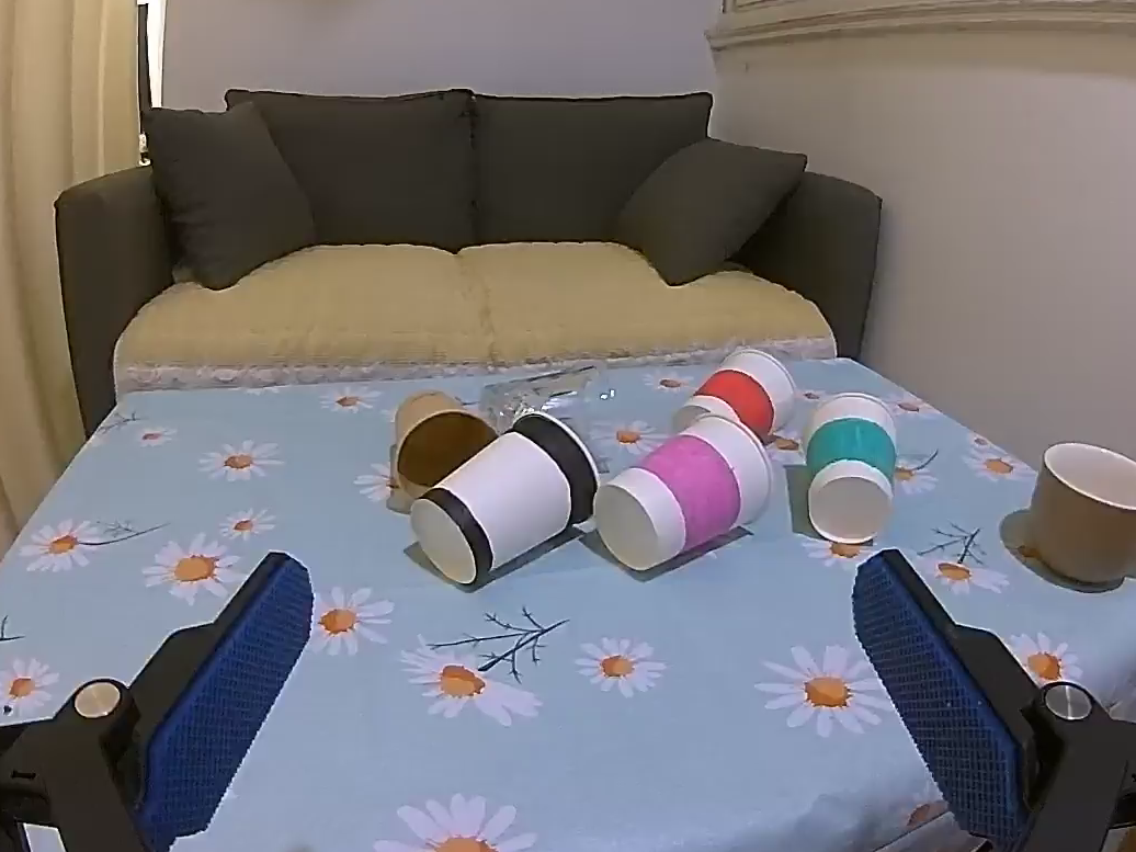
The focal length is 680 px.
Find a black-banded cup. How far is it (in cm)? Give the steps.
Pixel: (502, 504)
Edge pixels: (424, 553), (583, 447)
Apparent size = sqrt((583 - 424)**2 + (553 - 447)**2) = 191 px
Actual size ~ 10.7 cm
Depth = focal length * actual size / apparent size = 680 * 10.7 / 191 = 38.1 cm
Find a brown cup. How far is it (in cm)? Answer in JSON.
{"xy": [439, 444], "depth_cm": 42.7}
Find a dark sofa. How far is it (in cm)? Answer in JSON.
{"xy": [457, 237], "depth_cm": 139.4}
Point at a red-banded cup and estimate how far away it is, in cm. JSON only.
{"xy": [738, 392], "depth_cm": 49.6}
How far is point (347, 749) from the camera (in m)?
0.24
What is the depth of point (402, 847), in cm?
19.7
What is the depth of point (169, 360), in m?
0.81
